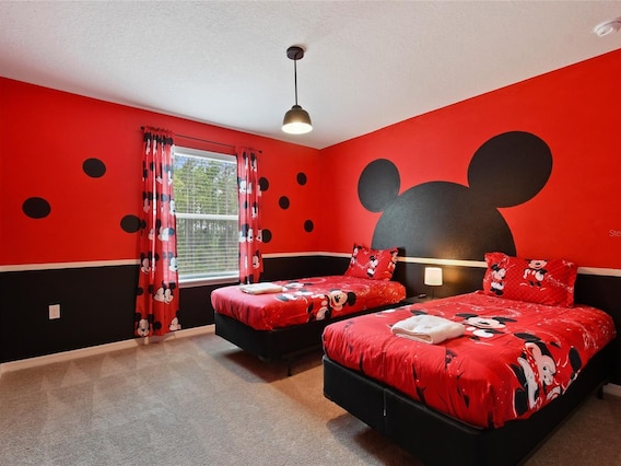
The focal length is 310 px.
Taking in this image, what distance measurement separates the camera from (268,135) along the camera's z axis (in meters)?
4.61

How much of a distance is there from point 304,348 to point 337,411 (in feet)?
2.43

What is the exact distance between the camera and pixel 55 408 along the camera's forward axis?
7.21ft

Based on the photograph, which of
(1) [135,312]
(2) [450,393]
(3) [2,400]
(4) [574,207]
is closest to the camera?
(2) [450,393]

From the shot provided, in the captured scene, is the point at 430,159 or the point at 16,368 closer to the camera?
the point at 16,368

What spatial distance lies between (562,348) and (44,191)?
4323 mm

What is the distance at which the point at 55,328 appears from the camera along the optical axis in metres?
2.99

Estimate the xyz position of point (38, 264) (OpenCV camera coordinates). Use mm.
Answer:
(-2632, 301, 2931)

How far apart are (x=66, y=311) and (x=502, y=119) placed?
475 centimetres

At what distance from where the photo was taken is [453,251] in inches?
139

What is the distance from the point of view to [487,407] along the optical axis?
135 cm

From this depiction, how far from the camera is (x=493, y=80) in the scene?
305cm

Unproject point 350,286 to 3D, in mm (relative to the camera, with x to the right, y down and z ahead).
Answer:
(443, 600, 3574)

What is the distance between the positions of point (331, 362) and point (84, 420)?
172 centimetres

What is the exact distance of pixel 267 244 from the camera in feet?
15.1

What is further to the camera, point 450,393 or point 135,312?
point 135,312

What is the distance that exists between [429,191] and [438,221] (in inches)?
15.0

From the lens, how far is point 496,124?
323 centimetres

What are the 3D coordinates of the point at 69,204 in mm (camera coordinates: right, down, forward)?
(-2467, -296, 3108)

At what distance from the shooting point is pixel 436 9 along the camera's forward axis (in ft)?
6.77

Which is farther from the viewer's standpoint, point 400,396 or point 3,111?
point 3,111

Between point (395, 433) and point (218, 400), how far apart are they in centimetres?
134

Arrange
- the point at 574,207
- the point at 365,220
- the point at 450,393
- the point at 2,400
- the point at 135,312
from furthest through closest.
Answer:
the point at 365,220
the point at 135,312
the point at 574,207
the point at 2,400
the point at 450,393
